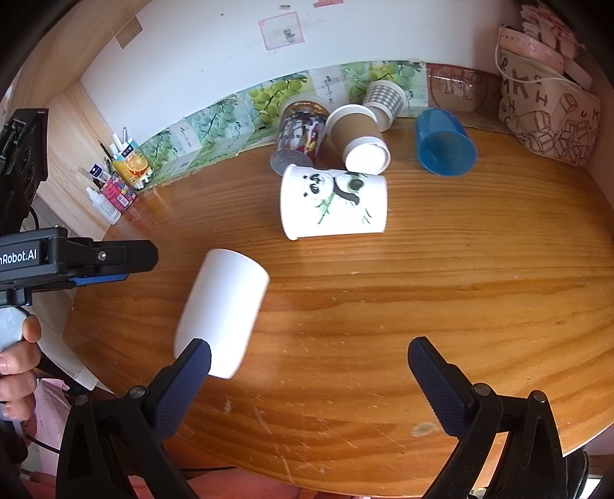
Prompt: If the blue tumbler had been mistakenly moved to exactly where the white panda cup is, which way would it need to go back in the image, left or right?
Response: right

Prompt: In pixel coordinates, is x of the blue tumbler minus x of the white panda cup positive or negative?
Response: positive

